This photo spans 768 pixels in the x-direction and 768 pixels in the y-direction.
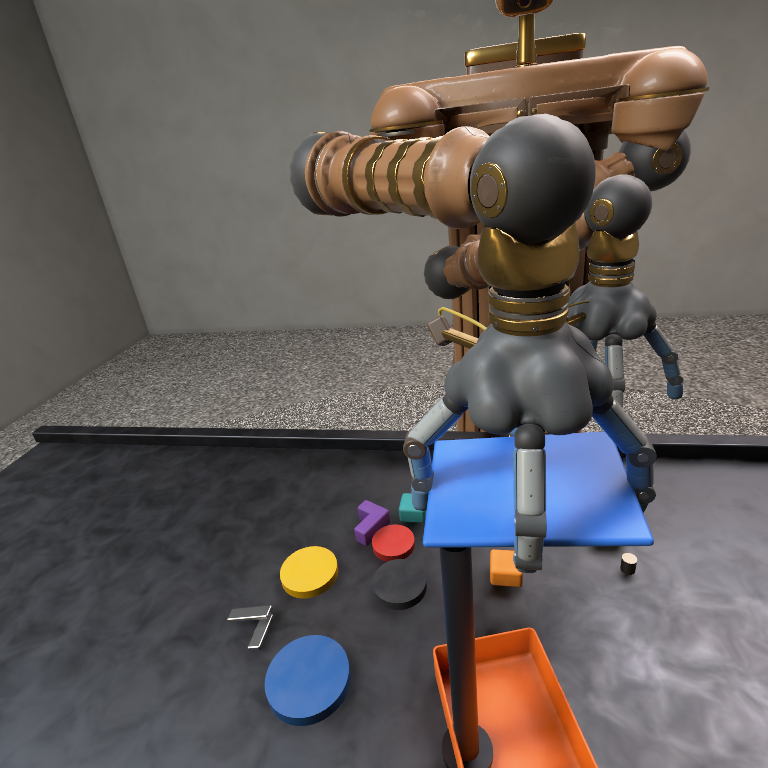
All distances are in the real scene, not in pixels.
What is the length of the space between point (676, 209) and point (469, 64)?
3.004 m

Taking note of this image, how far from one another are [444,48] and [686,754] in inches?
146.80

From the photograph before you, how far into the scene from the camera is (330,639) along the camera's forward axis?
0.728 meters

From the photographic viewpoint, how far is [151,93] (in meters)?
3.718

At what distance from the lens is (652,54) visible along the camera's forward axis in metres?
0.891

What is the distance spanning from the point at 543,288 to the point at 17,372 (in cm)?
406.2

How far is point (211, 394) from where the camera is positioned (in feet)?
11.349

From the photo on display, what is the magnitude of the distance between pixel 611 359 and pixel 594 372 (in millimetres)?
345

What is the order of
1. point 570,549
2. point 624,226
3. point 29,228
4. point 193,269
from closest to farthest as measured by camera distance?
point 624,226 < point 570,549 < point 29,228 < point 193,269

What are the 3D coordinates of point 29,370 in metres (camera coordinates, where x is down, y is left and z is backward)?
(-0.095, 2.505, -3.526)

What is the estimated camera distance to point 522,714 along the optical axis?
2.045 feet

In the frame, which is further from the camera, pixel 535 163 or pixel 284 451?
pixel 284 451

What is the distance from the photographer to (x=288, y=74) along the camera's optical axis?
3.484 m

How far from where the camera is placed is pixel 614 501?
0.421 metres

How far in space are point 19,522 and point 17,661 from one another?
0.397 metres

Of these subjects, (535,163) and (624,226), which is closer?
(535,163)

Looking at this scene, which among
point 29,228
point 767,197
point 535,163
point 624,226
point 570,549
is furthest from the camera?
point 29,228

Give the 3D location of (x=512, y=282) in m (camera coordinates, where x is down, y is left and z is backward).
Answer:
(-0.070, -0.089, -0.344)

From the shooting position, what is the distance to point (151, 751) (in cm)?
63.6

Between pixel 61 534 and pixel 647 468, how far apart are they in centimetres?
110.0

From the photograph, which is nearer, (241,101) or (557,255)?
(557,255)

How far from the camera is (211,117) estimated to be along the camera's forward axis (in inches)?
146.34

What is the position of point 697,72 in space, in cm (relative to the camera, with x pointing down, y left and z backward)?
(-53.8, -54.2, -86.3)
